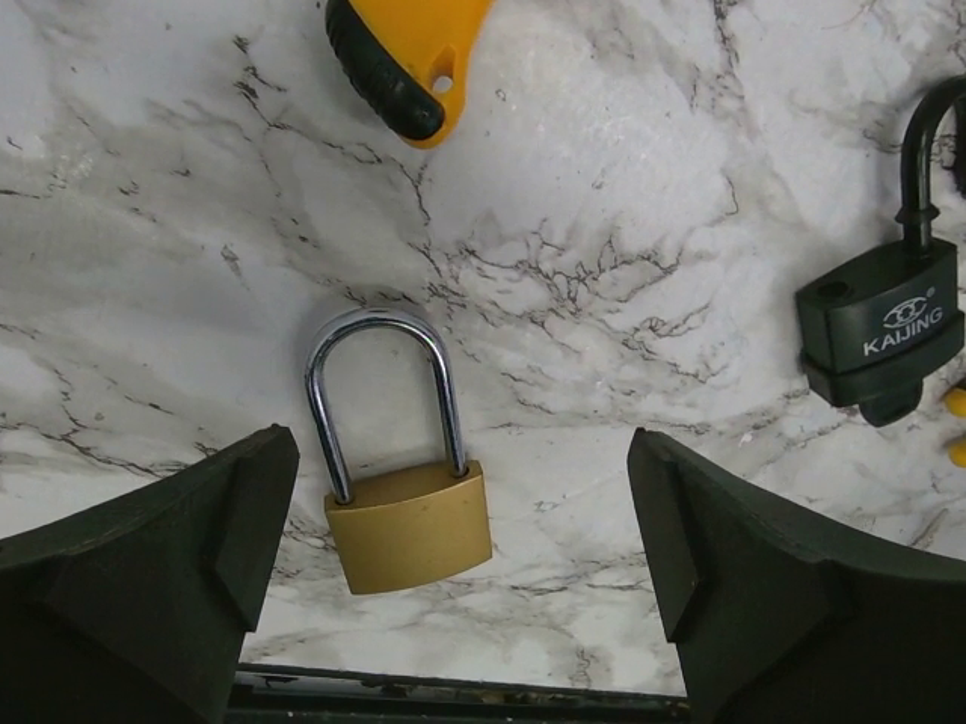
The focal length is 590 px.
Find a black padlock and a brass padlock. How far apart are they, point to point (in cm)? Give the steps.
Black padlock: pixel (880, 320), depth ≈ 21.2 cm
Brass padlock: pixel (411, 527), depth ≈ 21.1 cm
Gap in the image plane ≈ 18.5 cm
Depth gap = 21.2 − 21.1 = 0.1 cm
Distance = √(gap in the image plane² + depth gap²) = √(18.5² + 0.1²) = 18.5 cm
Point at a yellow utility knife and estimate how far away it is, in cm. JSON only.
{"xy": [403, 52], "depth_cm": 13.0}
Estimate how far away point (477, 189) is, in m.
0.17
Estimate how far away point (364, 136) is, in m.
0.16
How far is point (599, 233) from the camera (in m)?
0.19
